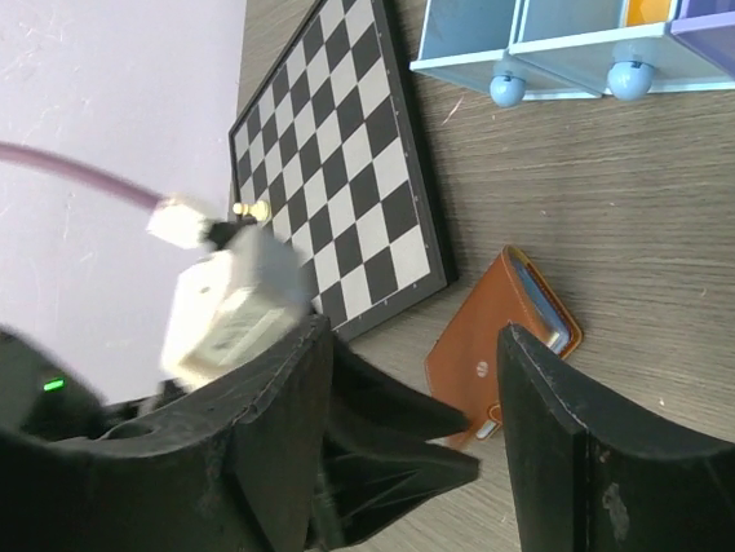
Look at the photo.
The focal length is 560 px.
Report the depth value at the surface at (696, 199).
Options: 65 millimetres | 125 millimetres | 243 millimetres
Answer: 243 millimetres
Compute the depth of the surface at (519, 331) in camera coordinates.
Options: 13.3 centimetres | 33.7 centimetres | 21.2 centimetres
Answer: 13.3 centimetres
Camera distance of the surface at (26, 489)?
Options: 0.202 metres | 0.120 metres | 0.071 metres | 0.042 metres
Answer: 0.042 metres
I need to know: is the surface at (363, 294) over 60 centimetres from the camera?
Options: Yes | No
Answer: No
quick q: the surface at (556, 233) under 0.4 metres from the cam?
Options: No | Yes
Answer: Yes
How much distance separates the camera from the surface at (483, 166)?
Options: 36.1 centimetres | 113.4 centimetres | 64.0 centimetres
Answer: 36.1 centimetres
